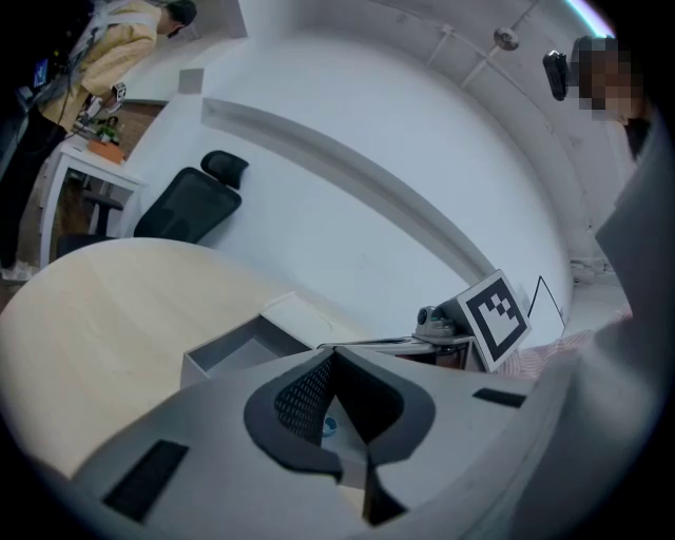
<question>For this image, determine the depth of the spot at (215,188).</question>
<answer>About 0.772 m from the camera.</answer>
<question>I'd like the distance from the camera to the spot at (348,293).</question>
<answer>I'd estimate 0.906 m.</answer>
<question>Give the depth of the spot at (328,263) relative to the camera.</question>
<answer>Approximately 0.894 m.</answer>
